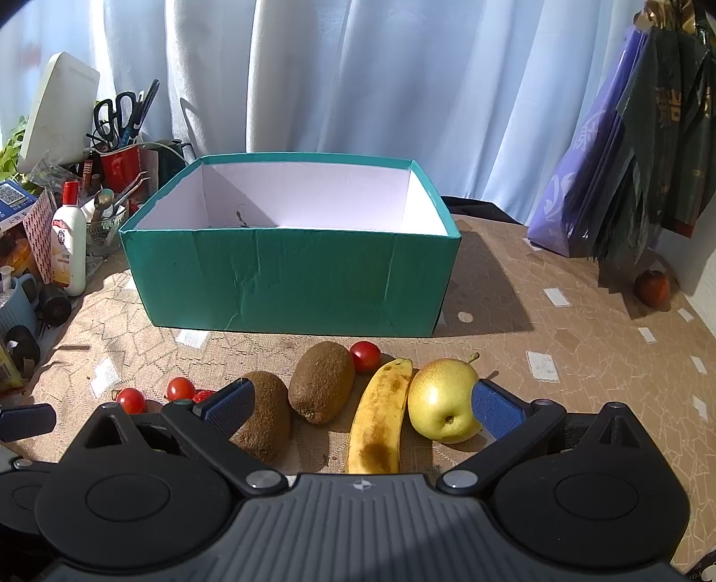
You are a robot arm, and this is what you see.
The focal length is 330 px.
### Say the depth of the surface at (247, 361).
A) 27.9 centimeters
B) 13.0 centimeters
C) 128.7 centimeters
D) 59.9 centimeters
A

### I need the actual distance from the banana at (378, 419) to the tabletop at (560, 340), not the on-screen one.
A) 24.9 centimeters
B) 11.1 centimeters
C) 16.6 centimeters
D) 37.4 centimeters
A

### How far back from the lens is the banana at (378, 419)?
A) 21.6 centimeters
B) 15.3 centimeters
A

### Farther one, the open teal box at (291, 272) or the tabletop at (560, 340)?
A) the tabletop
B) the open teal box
A

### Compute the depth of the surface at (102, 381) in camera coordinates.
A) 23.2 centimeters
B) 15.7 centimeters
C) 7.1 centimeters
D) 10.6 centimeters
A

